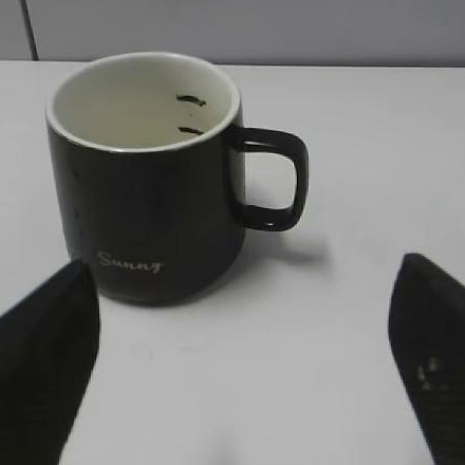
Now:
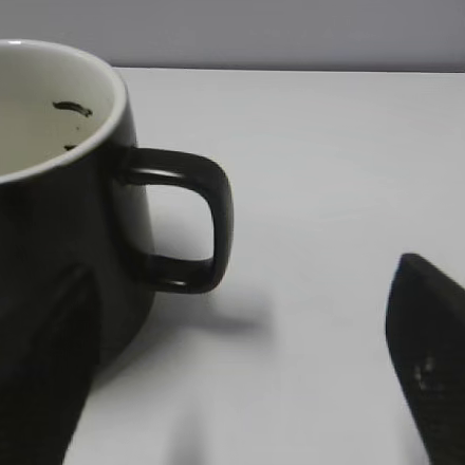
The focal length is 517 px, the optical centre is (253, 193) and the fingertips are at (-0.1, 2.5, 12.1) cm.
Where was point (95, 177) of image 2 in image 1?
[218, 149]
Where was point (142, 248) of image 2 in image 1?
[240, 200]
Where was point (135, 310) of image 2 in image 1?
[233, 243]
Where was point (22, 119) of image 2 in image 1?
[154, 108]
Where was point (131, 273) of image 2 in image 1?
[235, 214]
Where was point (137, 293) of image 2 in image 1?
[237, 229]
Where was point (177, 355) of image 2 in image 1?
[260, 279]
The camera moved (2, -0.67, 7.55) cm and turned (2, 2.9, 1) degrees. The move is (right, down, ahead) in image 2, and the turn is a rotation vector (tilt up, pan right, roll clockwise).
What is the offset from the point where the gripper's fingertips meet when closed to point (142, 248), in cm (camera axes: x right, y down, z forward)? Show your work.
In image 1: (240, 200)
Lens distortion: small
Corrected for the turn = (240, 200) rotated by (-2, -2.9, -1) degrees = (214, 219)
Disparity in x = 214 - 142 = 72 px
Pixels from centre = 214 - 253 = -39 px
Depth = (focal length * move right - pixels from centre * move ahead) / disparity = (517 * 2 - (-39) * 7.55) / 72 = (1034 - (-294.45)) / 72 = 1328.45 / 72 = 18.5 cm
Right of the camera = (x - centre x) * depth / focal length = (142 - 253) * 18.5 / 517 = -4.0 cm
Down from the camera = (y - centre y) * depth / focal length = (248 - 193) * 18.5 / 517 = 2.0 cm
From the fingertips = (right, down, depth) - fingertips = (-4.0, 2.0, 18.5) - (-0.1, 2.5, 12.1) = (-3.9, -0.5, 6.4) cm
Would closing now pinch that exact spot? no
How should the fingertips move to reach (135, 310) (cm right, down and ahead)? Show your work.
In image 1: (233, 243)
Lens distortion: small
Corrected for the turn = (233, 243) rotated by (-2, -2.9, -1) degrees = (208, 262)
Disparity in x = 208 - 135 = 73 px
Pixels from centre = 208 - 253 = -45 px
Depth = (focal length * move right - pixels from centre * move ahead) / disparity = (517 * 2 - (-45) * 7.55) / 73 = (1034 - (-339.75)) / 73 = 1373.75 / 73 = 18.8 cm
Right of the camera = (x - centre x) * depth / focal length = (135 - 253) * 18.8 / 517 = -4.3 cm
Down from the camera = (y - centre y) * depth / focal length = (310 - 193) * 18.8 / 517 = 4.3 cm
From the fingertips = (right, down, depth) - fingertips = (-4.3, 4.3, 18.8) - (-0.1, 2.5, 12.1) = (-4.2, 1.8, 6.7) cm
Would closing now pinch that exact spot? no
